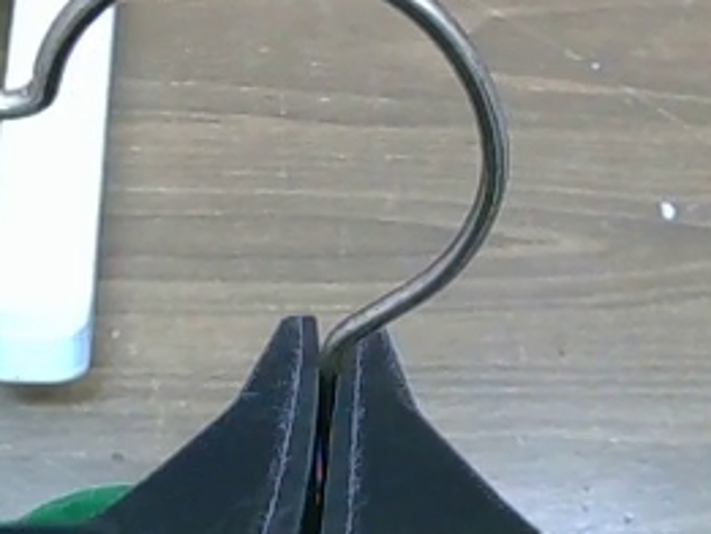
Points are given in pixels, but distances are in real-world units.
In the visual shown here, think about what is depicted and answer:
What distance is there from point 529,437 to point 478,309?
0.042 m

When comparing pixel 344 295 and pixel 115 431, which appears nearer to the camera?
pixel 115 431

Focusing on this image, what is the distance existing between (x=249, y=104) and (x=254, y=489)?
0.876ft

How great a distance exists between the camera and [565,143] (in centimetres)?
35.7

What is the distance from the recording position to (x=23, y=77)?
31.2 centimetres

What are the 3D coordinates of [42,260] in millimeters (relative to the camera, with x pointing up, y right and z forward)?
(2, -86, 295)

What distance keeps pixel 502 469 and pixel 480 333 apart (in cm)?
4.2

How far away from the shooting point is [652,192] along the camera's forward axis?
355mm

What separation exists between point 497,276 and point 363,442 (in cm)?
24.0

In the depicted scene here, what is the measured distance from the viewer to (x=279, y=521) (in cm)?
8.3

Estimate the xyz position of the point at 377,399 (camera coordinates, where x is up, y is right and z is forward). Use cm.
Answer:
(-1.4, 0.2, 11.3)

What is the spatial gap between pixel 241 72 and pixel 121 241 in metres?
0.070

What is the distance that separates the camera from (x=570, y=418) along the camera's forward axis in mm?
324

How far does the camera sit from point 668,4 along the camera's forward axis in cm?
38.3

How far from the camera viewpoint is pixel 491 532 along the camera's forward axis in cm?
7.9

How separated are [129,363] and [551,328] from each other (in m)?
0.129

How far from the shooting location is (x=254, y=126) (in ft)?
1.127

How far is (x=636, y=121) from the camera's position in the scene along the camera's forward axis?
364mm

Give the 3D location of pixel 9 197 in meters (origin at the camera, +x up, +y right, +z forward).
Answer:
(0.020, -0.097, 0.300)
